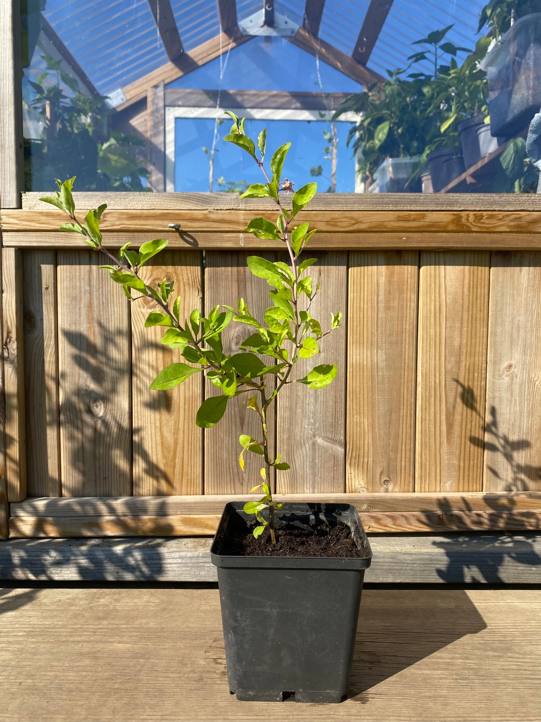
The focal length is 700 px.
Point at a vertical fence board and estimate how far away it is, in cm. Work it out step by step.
Location: (172, 406)
Edges: (163, 493), (170, 250)
Span in pixels = sqrt((170 - 163)^2 + (493 - 250)^2) = 243 px
True span: about 30.9 cm
Depth = focal length * true span / span in pixels = 700 * 30.9 / 243 = 89.0 cm
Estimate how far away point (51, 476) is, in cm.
89.8
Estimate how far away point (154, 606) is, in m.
0.821
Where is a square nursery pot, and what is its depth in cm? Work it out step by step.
Location: (290, 611)
Edges: (284, 701), (294, 503)
Span in pixels = sqrt((294 - 284)^2 + (701 - 503)^2) = 198 px
True span: about 18.8 cm
Depth = focal length * true span / span in pixels = 700 * 18.8 / 198 = 66.5 cm
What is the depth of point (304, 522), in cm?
76.2
